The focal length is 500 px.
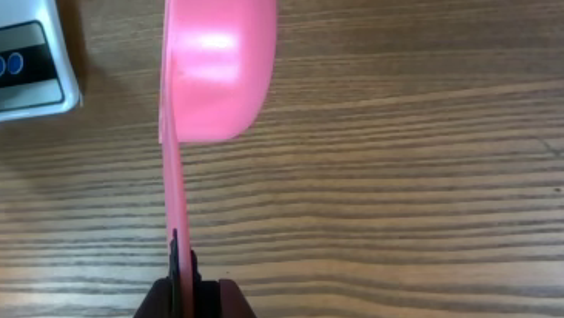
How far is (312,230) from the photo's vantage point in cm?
33.1

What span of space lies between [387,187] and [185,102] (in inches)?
7.97

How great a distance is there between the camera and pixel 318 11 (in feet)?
0.945

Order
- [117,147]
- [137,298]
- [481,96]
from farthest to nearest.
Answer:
[137,298], [117,147], [481,96]

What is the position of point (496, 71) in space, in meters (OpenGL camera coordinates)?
(0.114, 0.048, -0.290)

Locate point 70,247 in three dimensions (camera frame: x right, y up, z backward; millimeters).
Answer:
(-158, -67, -358)

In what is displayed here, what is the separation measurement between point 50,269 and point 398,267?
0.822ft

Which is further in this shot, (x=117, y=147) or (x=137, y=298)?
(x=137, y=298)

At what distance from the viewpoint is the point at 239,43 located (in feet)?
0.448

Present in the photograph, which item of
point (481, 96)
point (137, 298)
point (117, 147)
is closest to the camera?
point (481, 96)

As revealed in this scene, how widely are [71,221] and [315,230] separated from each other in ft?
0.571

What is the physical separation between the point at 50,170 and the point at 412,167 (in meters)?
0.242

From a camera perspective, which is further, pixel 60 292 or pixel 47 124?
pixel 60 292

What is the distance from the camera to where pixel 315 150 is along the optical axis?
31.4 centimetres

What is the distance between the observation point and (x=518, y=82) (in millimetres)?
291

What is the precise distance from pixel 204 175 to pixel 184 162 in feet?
0.051

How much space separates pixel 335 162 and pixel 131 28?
5.98 inches

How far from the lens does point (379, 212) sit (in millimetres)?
323

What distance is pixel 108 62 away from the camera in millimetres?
310

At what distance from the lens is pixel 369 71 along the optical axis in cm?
29.6

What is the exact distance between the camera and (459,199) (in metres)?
0.315

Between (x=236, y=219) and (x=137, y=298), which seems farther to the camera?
(x=137, y=298)

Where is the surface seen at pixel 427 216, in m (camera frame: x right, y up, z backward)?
(0.085, -0.034, -0.320)
